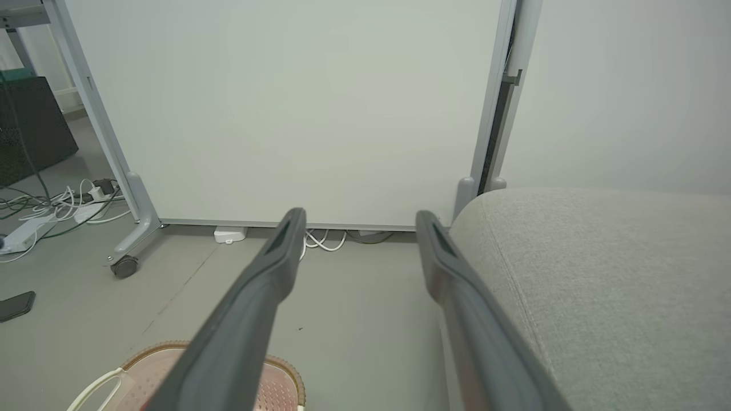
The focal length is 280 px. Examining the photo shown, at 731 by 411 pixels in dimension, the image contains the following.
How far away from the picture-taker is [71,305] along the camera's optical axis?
66.7 cm

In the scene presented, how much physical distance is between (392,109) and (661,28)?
55.8cm

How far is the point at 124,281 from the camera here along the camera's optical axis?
74.3 centimetres

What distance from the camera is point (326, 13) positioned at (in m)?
0.55

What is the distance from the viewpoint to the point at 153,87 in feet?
2.14

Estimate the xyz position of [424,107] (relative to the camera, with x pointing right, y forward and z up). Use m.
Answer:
(0.139, 0.636, 0.221)

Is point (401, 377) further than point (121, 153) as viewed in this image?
No

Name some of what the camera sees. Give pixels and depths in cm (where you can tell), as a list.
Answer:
- seat (600, 274): 26.0 cm
- power strip (28, 234)

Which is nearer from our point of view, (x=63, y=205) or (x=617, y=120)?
(x=617, y=120)

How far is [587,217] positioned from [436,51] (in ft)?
1.41

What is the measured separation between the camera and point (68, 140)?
1.60 metres

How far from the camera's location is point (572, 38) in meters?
0.54

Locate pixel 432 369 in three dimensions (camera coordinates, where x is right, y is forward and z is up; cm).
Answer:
(13.4, 53.4, -32.3)

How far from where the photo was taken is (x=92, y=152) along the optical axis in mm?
1653

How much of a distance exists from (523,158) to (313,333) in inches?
25.42

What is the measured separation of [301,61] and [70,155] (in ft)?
6.31

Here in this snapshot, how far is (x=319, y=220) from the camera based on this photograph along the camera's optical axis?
2.704 ft

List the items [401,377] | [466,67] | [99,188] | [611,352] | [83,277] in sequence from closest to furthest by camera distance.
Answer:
[611,352], [401,377], [466,67], [83,277], [99,188]
